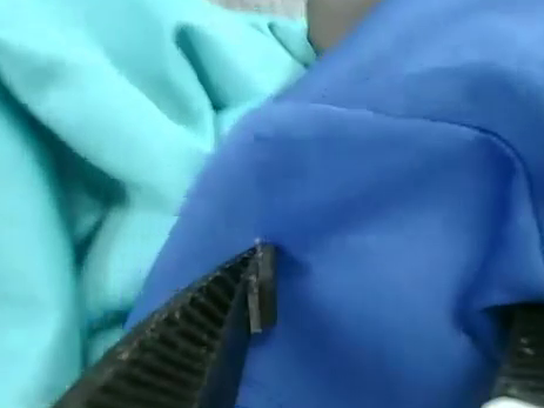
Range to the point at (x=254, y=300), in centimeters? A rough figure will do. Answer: About 12 centimeters.
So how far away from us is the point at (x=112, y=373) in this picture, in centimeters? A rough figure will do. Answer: It's 9 centimeters away.
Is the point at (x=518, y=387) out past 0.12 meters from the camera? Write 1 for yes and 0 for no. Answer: 0
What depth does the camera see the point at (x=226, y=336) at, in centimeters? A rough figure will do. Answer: The depth is 10 centimeters.
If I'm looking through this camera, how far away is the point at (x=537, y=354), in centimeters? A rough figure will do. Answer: The point at (x=537, y=354) sits about 9 centimeters away.
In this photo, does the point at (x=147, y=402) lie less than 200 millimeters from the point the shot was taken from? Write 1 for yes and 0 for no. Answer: 1
